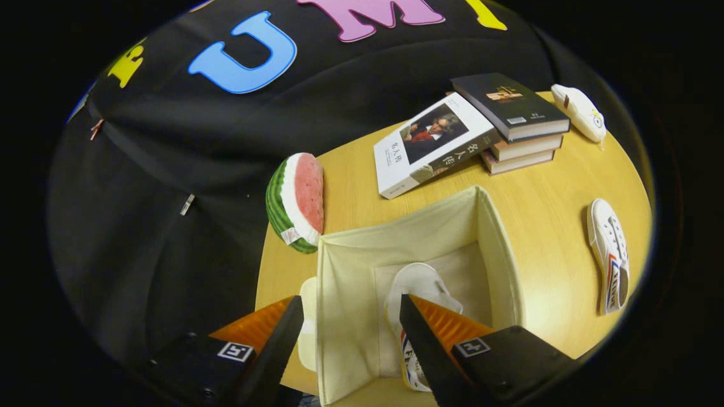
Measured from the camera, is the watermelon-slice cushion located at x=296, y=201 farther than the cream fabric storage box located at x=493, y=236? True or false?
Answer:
True.
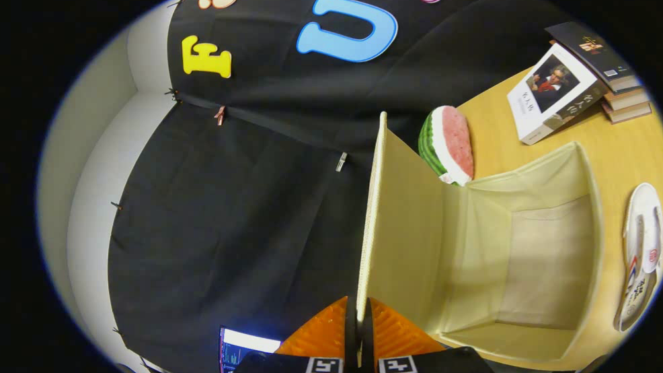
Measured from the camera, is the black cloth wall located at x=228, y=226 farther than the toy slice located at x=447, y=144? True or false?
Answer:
True.
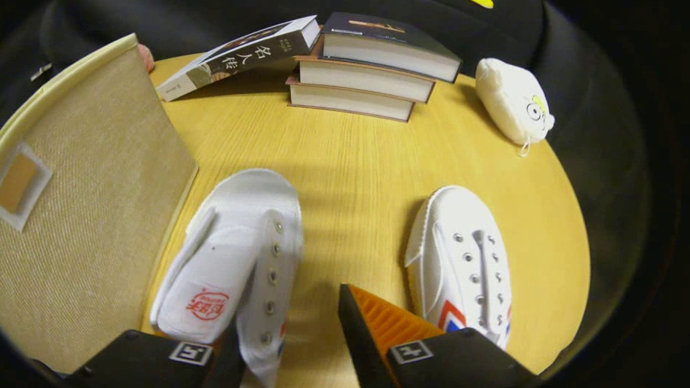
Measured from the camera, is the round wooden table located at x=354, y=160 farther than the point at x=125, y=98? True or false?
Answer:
True.
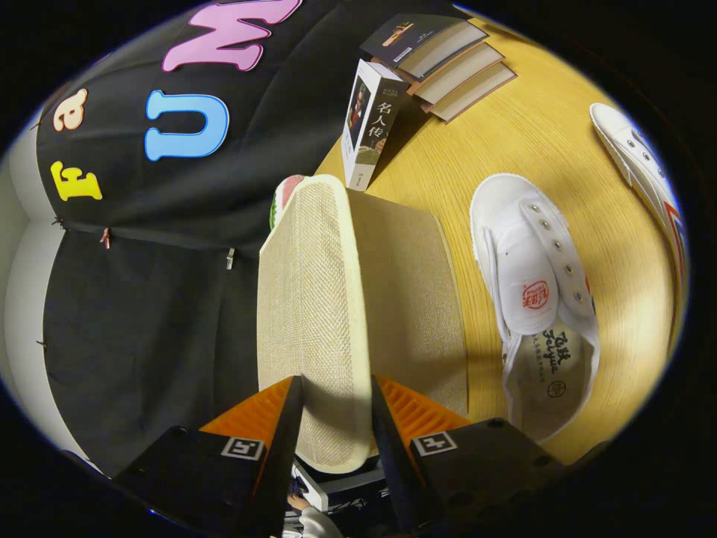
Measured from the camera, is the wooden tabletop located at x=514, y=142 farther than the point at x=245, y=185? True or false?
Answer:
False.
